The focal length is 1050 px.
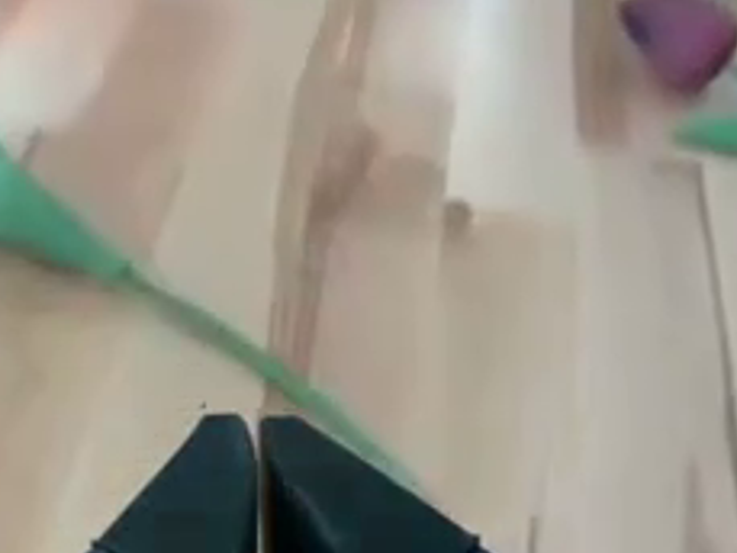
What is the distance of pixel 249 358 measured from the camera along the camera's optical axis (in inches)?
11.89

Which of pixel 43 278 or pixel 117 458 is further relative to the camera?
pixel 43 278

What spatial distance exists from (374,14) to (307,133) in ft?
0.283

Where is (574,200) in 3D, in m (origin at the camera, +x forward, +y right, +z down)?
(0.374, 0.067, -0.026)

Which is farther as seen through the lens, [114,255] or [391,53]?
[391,53]

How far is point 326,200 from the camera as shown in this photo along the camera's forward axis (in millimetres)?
355

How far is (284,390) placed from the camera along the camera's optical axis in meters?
0.296

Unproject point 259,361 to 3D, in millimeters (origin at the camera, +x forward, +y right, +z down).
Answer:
(302, -32, 25)

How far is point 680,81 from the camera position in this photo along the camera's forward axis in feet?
1.392

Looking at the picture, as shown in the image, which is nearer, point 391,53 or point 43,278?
point 43,278

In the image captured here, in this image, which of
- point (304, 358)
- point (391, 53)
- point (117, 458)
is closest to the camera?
point (117, 458)

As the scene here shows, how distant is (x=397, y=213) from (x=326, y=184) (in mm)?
26

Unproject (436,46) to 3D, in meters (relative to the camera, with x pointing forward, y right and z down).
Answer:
(0.428, 0.025, -0.092)

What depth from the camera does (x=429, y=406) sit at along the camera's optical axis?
302mm

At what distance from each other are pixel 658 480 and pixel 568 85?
7.03 inches

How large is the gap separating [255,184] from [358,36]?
0.335 ft

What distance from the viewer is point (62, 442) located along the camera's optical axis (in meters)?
0.271

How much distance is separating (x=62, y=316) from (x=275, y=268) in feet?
0.226

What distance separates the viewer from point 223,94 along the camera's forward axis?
0.387 m

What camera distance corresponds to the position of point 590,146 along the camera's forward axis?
0.398m

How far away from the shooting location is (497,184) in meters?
0.374

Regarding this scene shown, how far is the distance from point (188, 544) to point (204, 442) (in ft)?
0.077

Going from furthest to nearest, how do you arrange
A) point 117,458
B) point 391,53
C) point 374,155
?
point 391,53
point 374,155
point 117,458
